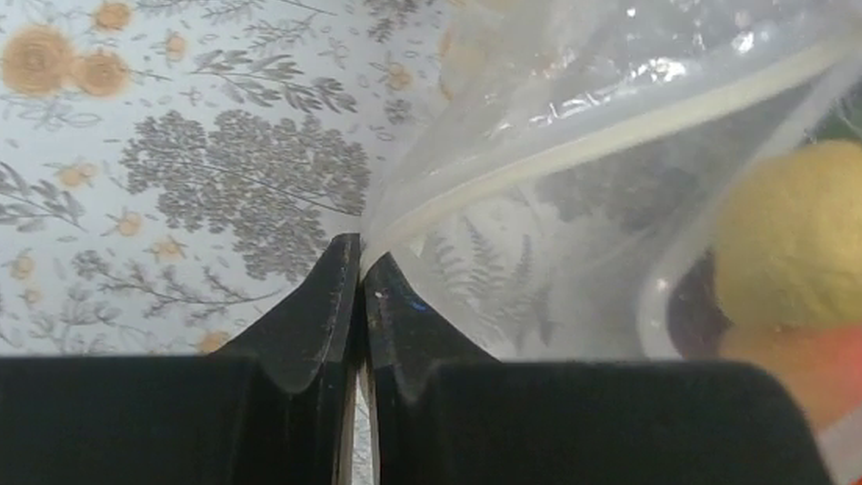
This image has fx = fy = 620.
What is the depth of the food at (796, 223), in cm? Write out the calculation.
Real span: about 7.2 cm
Edges: (796, 152), (796, 326)
Apparent span = 326 - 152 = 174 px
Depth = focal length * real span / apparent span = 620 * 7.2 / 174 = 25.7 cm
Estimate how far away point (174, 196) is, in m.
0.384
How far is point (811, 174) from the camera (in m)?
0.241
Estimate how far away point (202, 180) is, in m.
0.386
